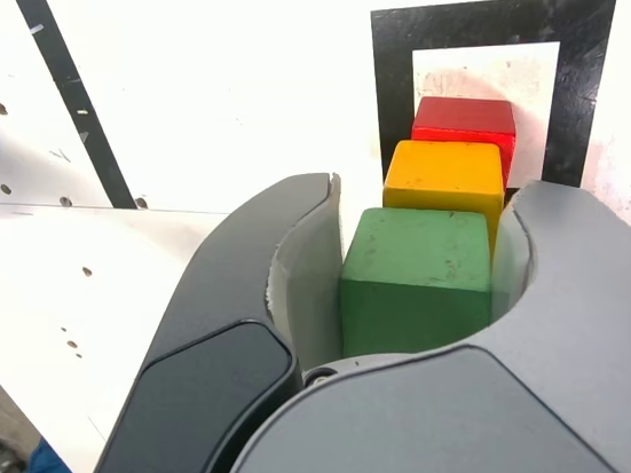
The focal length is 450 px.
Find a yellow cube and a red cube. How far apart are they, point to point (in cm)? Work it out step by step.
Yellow cube: at (431, 174), depth: about 15.9 cm
Red cube: at (447, 119), depth: about 18.6 cm
Difference across the image: about 2.9 cm
Depth difference = 18.6 - 15.9 = 2.7 cm
Total distance = sqrt(difference across the image^2 + depth difference^2) = sqrt(2.9^2 + 2.7^2) = 4.0 cm
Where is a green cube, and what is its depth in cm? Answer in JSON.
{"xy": [416, 276], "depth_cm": 11.7}
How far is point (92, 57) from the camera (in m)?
0.245
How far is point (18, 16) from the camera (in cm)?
24.2
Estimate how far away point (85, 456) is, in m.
0.581
